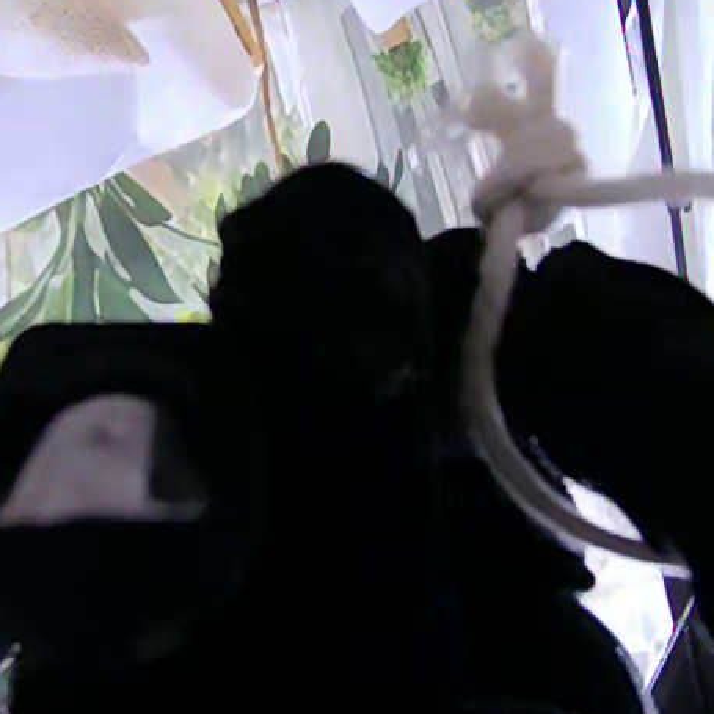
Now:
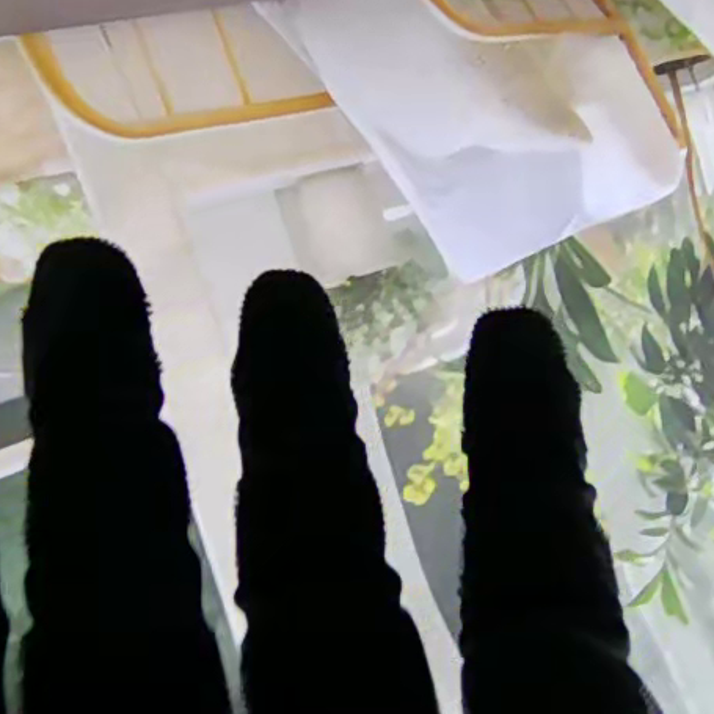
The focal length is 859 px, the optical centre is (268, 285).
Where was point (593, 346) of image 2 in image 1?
[149, 289]
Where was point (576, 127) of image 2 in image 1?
[128, 47]
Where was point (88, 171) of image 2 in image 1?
out of view
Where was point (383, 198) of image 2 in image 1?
out of view
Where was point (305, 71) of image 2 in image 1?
out of view
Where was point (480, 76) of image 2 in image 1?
out of view
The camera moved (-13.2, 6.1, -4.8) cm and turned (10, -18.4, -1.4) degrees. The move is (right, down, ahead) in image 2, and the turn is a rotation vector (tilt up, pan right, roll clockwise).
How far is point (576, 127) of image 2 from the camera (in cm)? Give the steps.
In image 1: (128, 47)
Lens distortion: small
Corrected for the turn = (128, 47) rotated by (-10, 18.4, 1.4) degrees = (411, 204)
Shift in x = 411 − 576 = -165 px
Pixels from centre = 411 − 268 = 143 px
Depth = (focal length × move right − pixels from centre × move ahead) / shift = (859 × (-13.2) − 143 × (-4.8)) / (-165) = (-11338.8 − (-686.4)) / (-165) = -10652.4 / (-165) = 64.6 cm
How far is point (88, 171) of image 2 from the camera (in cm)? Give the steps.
In image 1: out of view, so can't triangulate
Depth by eye ≈ 43.9 cm
